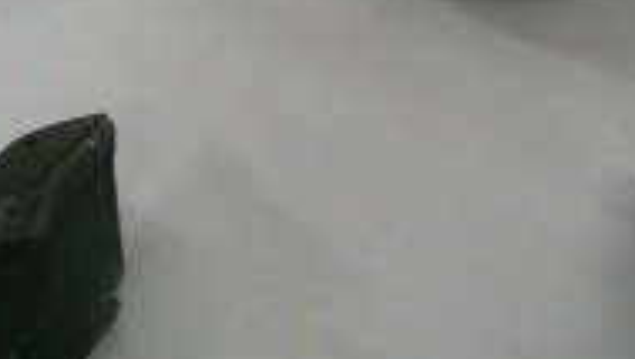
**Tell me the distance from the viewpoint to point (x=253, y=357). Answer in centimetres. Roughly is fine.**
approx. 10 centimetres

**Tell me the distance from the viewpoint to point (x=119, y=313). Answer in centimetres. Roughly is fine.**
approx. 10 centimetres

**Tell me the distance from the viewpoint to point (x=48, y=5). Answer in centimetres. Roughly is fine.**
approx. 13 centimetres

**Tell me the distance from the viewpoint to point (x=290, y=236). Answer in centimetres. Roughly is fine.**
approx. 11 centimetres

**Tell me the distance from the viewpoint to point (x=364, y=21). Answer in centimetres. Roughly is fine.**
approx. 12 centimetres

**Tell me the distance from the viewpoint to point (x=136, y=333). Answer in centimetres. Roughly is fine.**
approx. 10 centimetres

